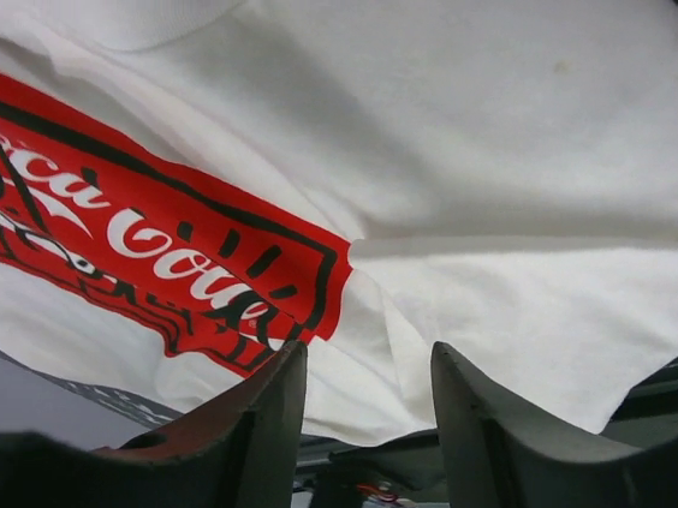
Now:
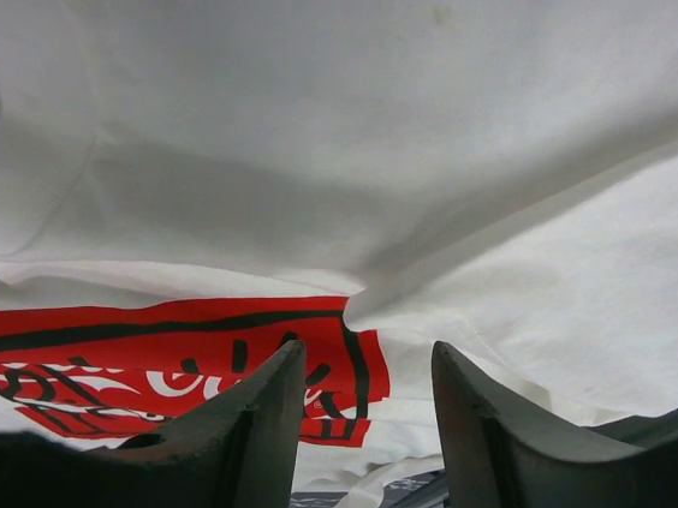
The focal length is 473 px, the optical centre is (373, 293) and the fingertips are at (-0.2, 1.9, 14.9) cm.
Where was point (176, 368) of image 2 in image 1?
[171, 226]
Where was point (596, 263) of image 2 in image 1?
[549, 304]
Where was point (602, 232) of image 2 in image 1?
[567, 282]
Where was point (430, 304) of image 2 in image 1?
[416, 276]
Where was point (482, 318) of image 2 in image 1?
[448, 306]
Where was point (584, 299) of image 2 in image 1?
[525, 328]
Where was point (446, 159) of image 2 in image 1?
[495, 168]
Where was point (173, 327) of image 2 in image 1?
[186, 190]
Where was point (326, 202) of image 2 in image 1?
[390, 153]
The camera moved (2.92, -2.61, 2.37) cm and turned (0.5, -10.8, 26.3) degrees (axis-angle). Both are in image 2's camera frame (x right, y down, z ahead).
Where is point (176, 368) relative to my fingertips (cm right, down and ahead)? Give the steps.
Same point in image 1: (171, 226)
Lens distortion: small
Without the rotation = (171, 226) rotated by (-0.5, 10.8, -26.3) degrees = (260, 305)
Parallax in x = 260 - 176 = 84 px
Pixels from centre = 260 - 373 = -113 px
Depth = (focal length × move right - pixels from centre × move ahead) / parallax = (473 × 2.92 - (-113) × 2.37) / 84 = (1381.16 - (-267.81)) / 84 = 1648.97 / 84 = 19.6 cm
Right of the camera = (x - centre x) × depth / focal length = (176 - 373) × 19.6 / 473 = -8.2 cm
Down from the camera = (y - centre y) × depth / focal length = (368 - 293) × 19.6 / 473 = 3.1 cm
From the fingertips = (right, down, depth) - fingertips = (-8.2, 3.1, 19.6) - (-0.2, 1.9, 14.9) = (-8.0, 1.2, 4.7) cm
Is that point where the fingertips would close? no
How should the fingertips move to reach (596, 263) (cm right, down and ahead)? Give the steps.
Same point in image 1: (549, 304)
Lens distortion: small
Without the rotation = (549, 304) rotated by (-0.5, 10.8, -26.3) degrees = (642, 201)
Parallax in y = 201 - 263 = -62 px
Pixels from centre = 201 - 293 = -92 px
Depth = (focal length × move down - pixels from centre × move ahead) / parallax = (473 × (-2.61) - (-92) × 2.37) / (-62) = (-1234.53 - (-218.04)) / (-62) = -1016.49 / (-62) = 16.4 cm
Right of the camera = (x - centre x) × depth / focal length = (596 - 373) × 16.4 / 473 = 7.7 cm
Down from the camera = (y - centre y) × depth / focal length = (263 - 293) × 16.4 / 473 = -1.0 cm
From the fingertips = (right, down, depth) - fingertips = (7.7, -1.0, 16.4) - (-0.2, 1.9, 14.9) = (7.9, -2.9, 1.5) cm
Is that point where the fingertips would close? no
